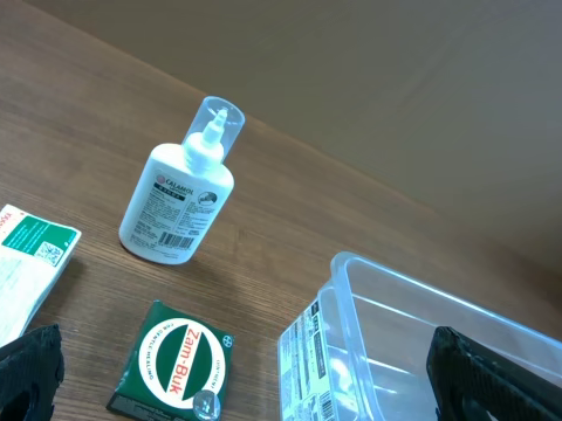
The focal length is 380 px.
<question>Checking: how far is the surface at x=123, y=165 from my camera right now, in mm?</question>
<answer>Depth: 367mm.</answer>
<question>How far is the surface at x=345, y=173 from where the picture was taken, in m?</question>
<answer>It's roughly 0.649m from the lens.</answer>
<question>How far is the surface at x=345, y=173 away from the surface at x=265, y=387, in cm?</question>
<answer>It comes to 43.5cm.</answer>
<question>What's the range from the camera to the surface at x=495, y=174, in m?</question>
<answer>0.707m, roughly.</answer>
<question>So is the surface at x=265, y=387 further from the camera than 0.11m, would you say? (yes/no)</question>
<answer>yes</answer>
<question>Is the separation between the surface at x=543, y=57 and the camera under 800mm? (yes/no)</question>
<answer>yes</answer>
